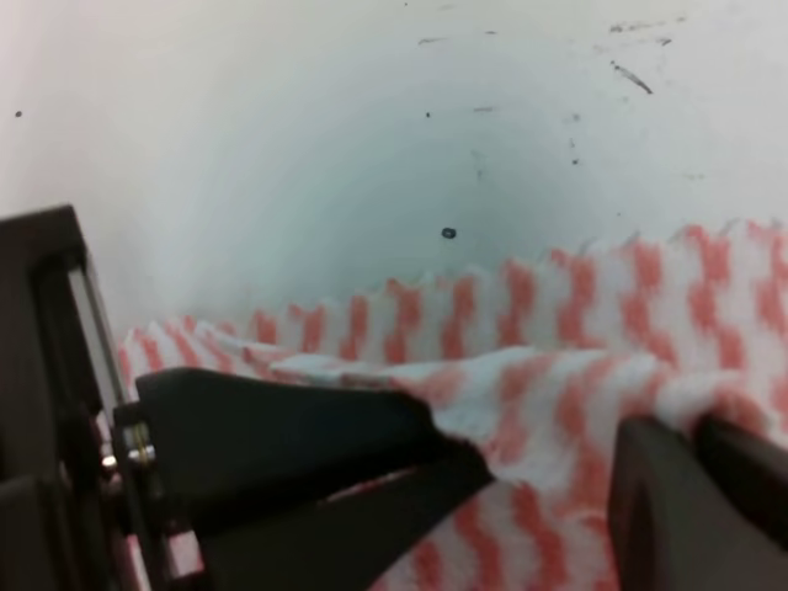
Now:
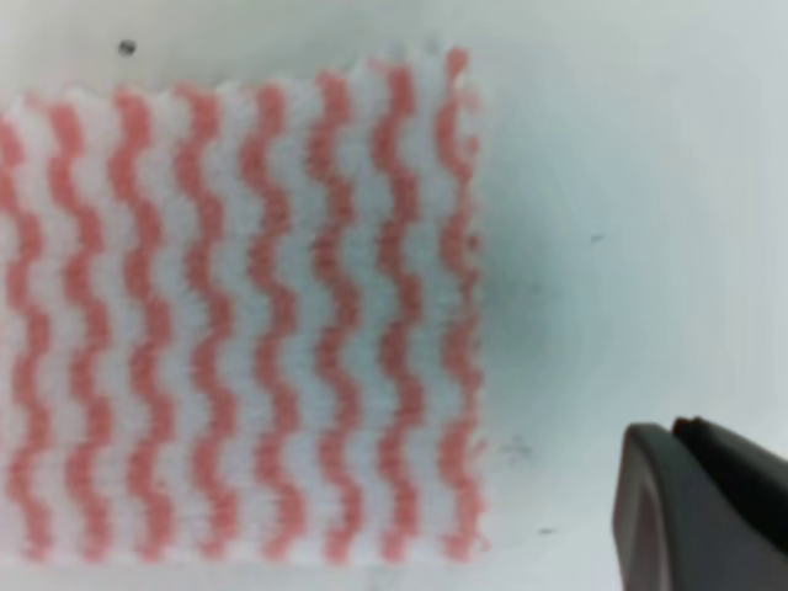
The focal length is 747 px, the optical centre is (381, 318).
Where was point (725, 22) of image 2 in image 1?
out of view
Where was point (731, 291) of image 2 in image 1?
out of view
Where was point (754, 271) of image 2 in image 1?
out of view
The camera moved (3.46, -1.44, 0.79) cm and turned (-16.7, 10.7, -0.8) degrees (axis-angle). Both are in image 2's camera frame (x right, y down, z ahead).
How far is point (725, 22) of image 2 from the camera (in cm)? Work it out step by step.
In image 1: out of view, so can't triangulate
Depth by eye ≈ 15.6 cm
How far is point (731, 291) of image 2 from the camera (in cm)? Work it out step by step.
In image 1: out of view, so can't triangulate
Depth by eye ≈ 15.8 cm
